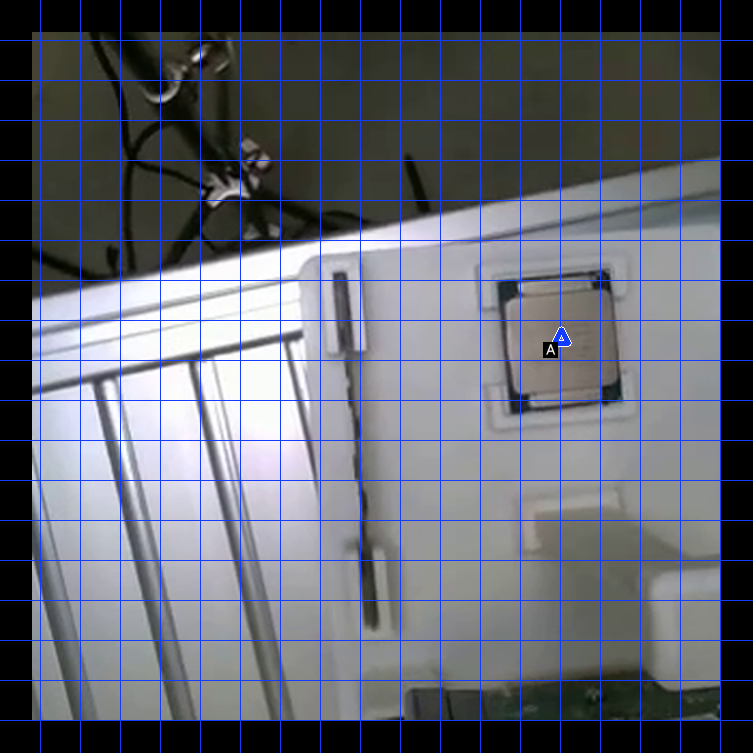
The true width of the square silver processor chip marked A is 4.3 centimeters.
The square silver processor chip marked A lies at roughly 32.7 centimeters from the camera.
